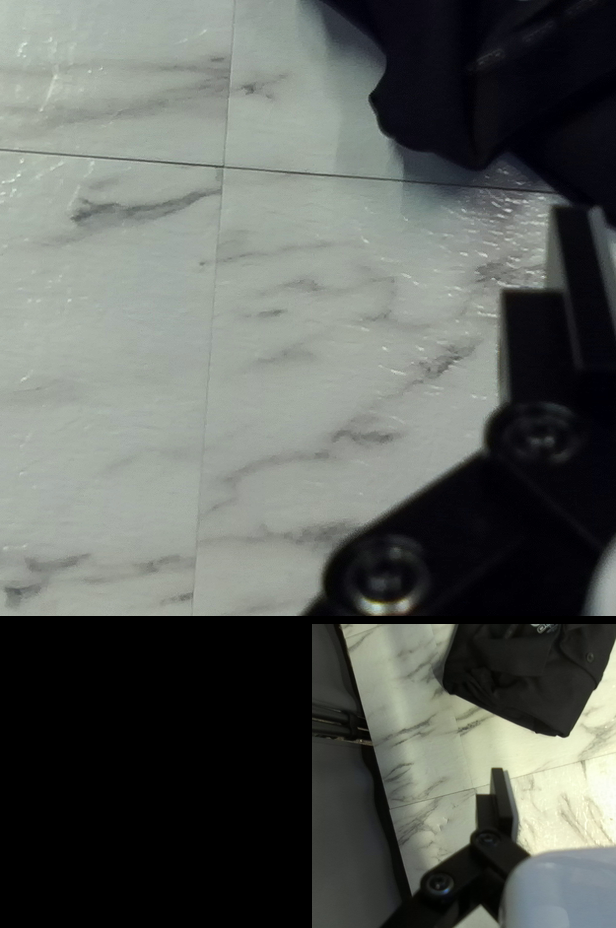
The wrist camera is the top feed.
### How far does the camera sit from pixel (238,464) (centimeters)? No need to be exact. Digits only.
52

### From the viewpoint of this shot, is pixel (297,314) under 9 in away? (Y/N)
N

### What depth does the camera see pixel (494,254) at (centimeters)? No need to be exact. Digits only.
53

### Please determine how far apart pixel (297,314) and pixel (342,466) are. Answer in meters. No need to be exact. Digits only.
0.08

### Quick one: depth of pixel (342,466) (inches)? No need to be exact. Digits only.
21

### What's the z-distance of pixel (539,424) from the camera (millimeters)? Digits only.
105

